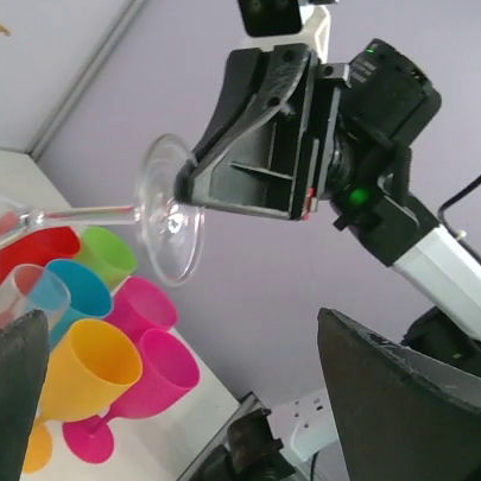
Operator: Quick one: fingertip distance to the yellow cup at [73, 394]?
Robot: 31.3 cm
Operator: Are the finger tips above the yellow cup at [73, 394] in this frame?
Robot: yes
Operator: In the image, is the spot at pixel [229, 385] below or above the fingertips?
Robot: below
